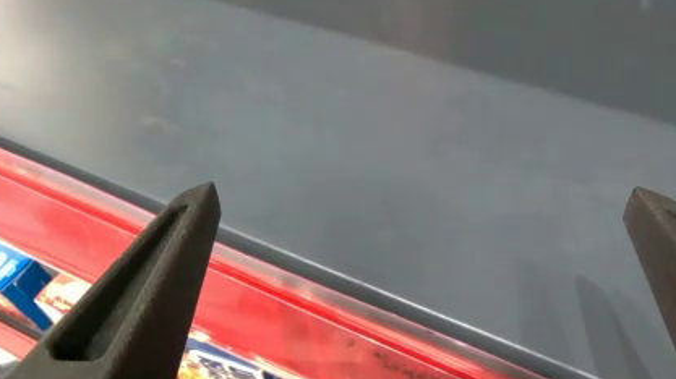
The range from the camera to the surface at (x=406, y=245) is 18.2 centimeters.
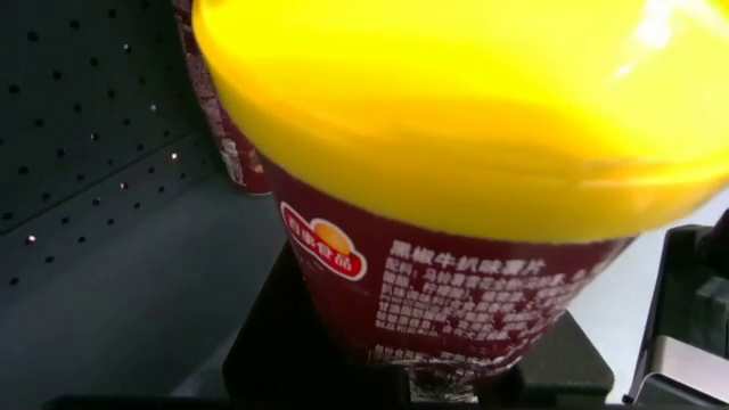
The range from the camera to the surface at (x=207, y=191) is 36.6 centimeters.
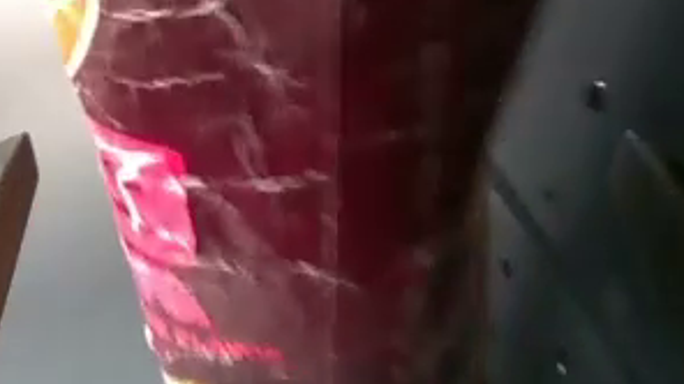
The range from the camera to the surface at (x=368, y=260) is 10.6 centimeters.
